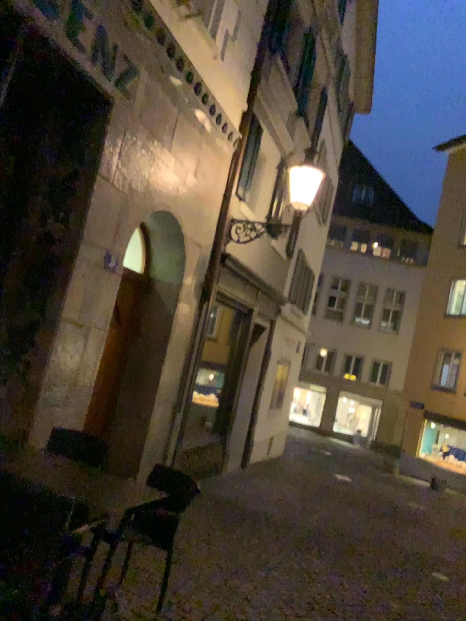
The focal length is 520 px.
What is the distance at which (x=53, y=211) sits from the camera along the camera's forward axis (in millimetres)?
4285

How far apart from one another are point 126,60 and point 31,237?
171 centimetres

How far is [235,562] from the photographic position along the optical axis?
14.1ft

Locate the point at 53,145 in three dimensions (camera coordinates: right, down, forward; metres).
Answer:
(-1.51, -1.34, 4.39)

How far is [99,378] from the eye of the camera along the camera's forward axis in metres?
4.85

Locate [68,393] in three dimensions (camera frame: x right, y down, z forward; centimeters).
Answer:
(-141, 77, 445)

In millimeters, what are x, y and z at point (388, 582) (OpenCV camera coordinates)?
(1320, 2355, 4387)

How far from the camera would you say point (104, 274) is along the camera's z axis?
4.65 meters

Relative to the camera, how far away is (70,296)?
4242 mm

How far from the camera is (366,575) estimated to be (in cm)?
448

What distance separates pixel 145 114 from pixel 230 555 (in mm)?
4037

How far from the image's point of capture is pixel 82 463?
12.1ft

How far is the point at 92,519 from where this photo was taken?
9.29ft

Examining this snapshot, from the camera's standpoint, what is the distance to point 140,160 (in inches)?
193
